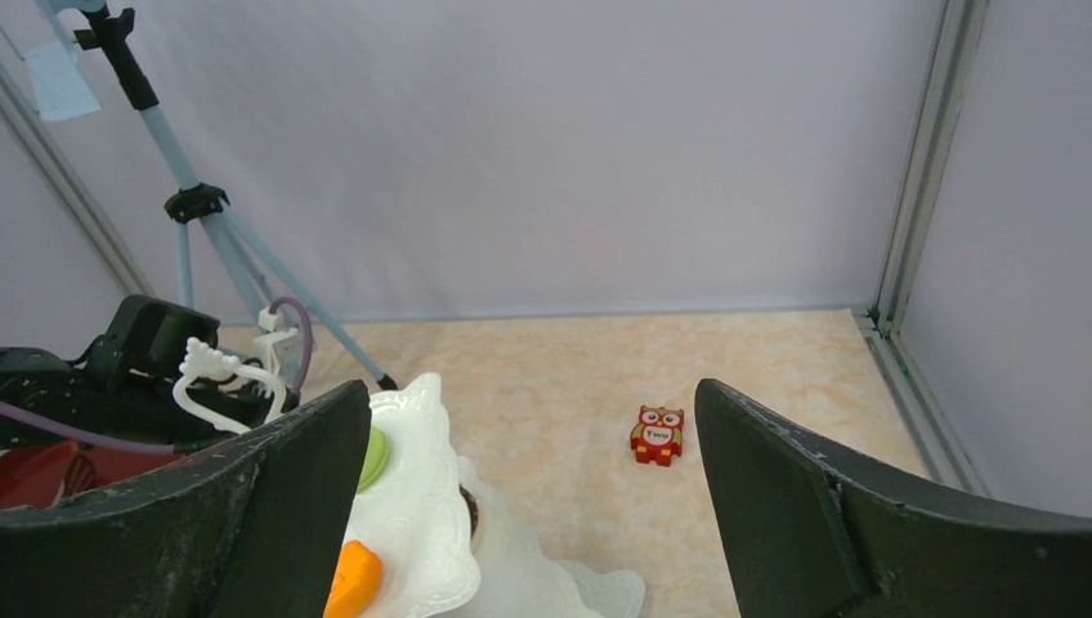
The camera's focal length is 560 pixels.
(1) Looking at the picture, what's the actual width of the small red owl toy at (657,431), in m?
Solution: Approximately 0.053 metres
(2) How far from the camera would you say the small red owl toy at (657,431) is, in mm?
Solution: Approximately 600 millimetres
